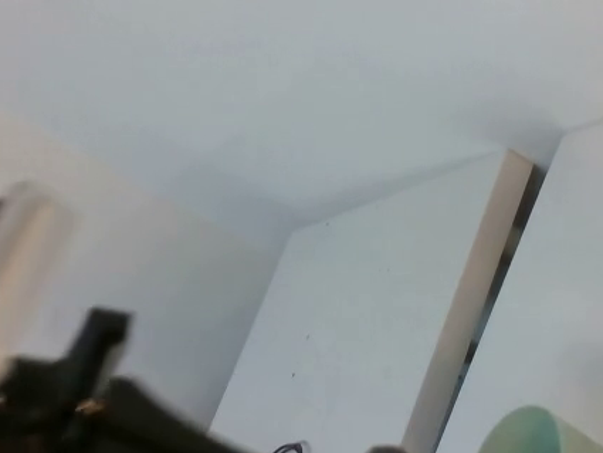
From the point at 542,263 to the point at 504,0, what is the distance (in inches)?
8.55

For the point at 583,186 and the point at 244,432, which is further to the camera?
the point at 244,432

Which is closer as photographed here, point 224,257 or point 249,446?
point 249,446

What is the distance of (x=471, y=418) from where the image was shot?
70.3 cm

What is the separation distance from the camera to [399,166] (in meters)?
1.020

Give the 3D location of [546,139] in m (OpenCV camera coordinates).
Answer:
(0.234, -0.082, 0.822)

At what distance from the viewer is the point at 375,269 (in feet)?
3.464

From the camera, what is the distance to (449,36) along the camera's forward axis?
72.6 centimetres

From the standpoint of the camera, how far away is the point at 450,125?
0.875 metres

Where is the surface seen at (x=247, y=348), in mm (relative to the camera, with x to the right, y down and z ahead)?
(-84, 189, 1328)

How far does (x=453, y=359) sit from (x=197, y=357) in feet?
2.567

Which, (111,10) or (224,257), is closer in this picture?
(111,10)

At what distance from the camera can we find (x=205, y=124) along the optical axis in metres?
1.140

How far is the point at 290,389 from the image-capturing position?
1095mm

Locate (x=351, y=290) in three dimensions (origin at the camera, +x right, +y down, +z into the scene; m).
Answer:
(0.063, 0.081, 1.090)

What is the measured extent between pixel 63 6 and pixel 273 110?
0.258 metres

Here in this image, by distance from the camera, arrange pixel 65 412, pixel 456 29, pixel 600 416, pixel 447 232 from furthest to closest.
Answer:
pixel 447 232 > pixel 456 29 > pixel 600 416 > pixel 65 412

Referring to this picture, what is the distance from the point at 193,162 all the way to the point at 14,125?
0.352 meters

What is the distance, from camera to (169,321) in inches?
59.97

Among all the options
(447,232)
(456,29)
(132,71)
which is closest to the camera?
(456,29)

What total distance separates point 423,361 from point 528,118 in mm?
254

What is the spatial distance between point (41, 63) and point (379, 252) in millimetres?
514

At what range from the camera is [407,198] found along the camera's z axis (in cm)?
106.5
